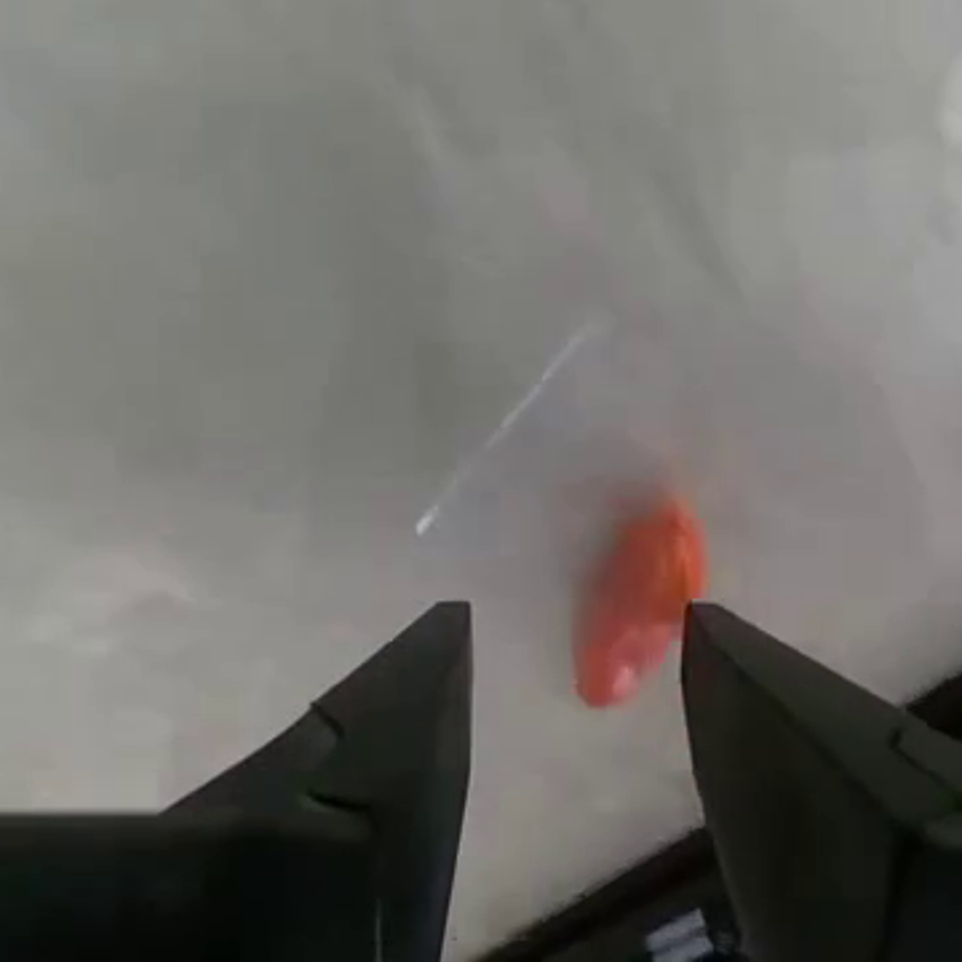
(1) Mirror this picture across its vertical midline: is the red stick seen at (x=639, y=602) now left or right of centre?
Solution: left
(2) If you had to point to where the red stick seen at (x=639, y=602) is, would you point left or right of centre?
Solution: right
